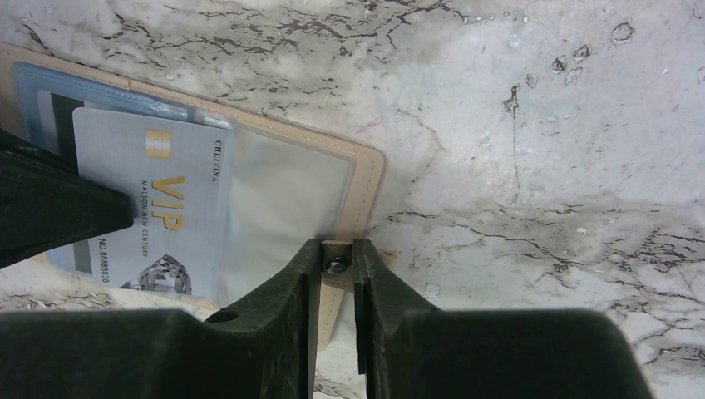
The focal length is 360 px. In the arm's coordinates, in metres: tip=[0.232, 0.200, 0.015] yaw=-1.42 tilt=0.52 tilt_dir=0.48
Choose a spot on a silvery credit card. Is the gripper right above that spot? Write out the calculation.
Silvery credit card: pixel (157, 158)
Spot straight below the gripper: (338, 246)
Offset right in the image ~ -0.071 m
Offset up in the image ~ 0.036 m
Image right, in the arm's axes = (cos(yaw), sin(yaw)) = (cos(-1.42), sin(-1.42)) = (0.150, -0.989)
Image up, in the arm's axes = (-sin(yaw), cos(yaw)) = (0.989, 0.150)
Move = offset right * image right + offset up * image up = -0.071 * (0.150, -0.989) + 0.036 * (0.989, 0.150) = (0.025, 0.076) m
New position = tip + move = (0.232, 0.200) + (0.025, 0.076) = (0.257, 0.276) m
Length of the move = sqrt(0.025**2 + 0.076**2) = 0.080 m
Lined up (within 0.02 m)? 0.080 >= 0.02, so no
